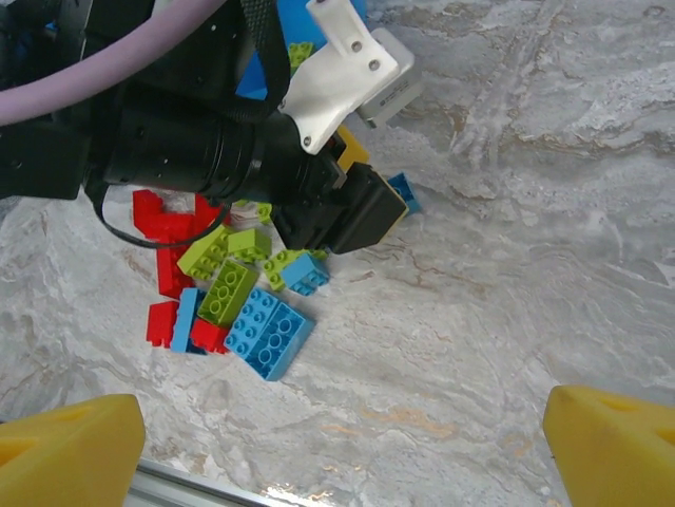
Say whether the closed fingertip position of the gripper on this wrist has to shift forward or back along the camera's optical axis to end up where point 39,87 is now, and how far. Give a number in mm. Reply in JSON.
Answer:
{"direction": "forward", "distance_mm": 40}

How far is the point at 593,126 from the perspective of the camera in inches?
13.18

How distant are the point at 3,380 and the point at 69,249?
0.614ft

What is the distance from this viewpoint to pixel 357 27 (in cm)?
21.8

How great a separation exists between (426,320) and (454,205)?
104 millimetres

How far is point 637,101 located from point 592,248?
0.129 meters

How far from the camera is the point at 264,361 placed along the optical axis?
365 millimetres

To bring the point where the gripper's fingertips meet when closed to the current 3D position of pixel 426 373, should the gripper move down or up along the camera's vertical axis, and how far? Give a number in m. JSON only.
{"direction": "down", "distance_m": 0.060}

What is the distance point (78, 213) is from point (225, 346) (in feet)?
1.173

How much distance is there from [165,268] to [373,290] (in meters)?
0.227

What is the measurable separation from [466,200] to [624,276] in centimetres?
13.1

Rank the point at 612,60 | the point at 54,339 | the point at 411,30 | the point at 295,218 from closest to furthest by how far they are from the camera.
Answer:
the point at 295,218 → the point at 612,60 → the point at 411,30 → the point at 54,339

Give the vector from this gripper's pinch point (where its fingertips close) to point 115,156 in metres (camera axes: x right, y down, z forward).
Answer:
(-0.100, -0.079, 0.088)

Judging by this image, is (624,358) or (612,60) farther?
(612,60)

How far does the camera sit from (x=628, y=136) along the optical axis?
321mm

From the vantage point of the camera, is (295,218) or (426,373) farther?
(426,373)

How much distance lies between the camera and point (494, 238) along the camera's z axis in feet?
1.112

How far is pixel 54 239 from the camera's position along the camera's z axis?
59.1cm

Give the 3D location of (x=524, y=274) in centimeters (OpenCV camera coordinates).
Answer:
(14.5, 1.6, 32.1)

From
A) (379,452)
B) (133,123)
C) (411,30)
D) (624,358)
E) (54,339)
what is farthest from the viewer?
(54,339)

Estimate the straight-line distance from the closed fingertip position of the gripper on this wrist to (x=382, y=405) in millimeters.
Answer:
257

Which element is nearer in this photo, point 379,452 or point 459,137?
point 379,452

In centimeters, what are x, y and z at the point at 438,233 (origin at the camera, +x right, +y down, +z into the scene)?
(8.7, -1.7, 36.0)

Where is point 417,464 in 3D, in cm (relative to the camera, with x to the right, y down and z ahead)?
(5.9, 15.9, 30.9)

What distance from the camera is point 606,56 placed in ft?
1.145

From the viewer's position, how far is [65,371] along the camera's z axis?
1.623ft

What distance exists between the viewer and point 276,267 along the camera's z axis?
405 mm
